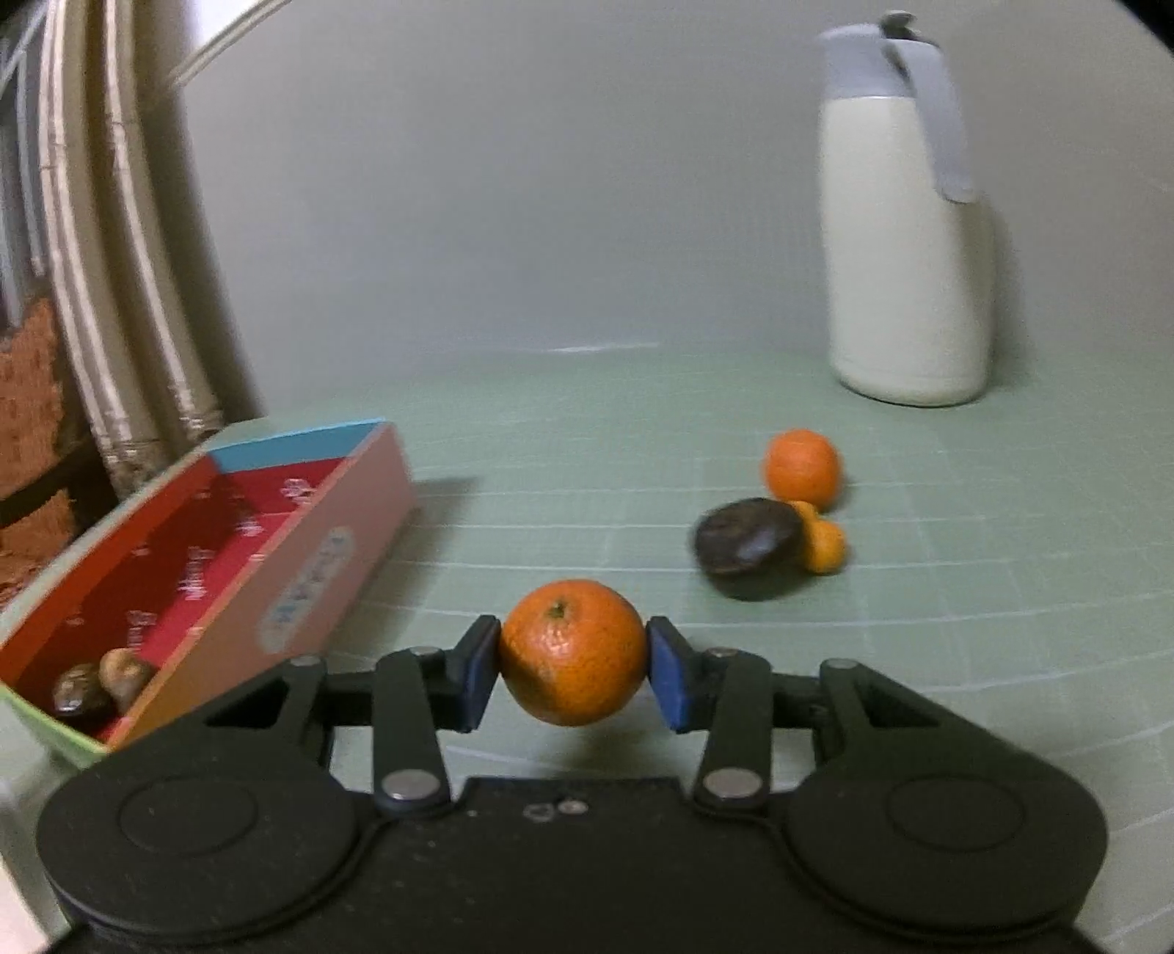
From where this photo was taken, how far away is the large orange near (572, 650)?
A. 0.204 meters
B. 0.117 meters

B. 0.117 meters

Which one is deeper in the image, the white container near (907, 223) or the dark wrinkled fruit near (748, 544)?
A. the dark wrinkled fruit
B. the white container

B. the white container

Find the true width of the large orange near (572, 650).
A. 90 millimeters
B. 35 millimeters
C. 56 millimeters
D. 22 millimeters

B. 35 millimeters

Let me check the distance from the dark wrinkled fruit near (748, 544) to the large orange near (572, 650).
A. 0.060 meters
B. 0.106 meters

B. 0.106 meters

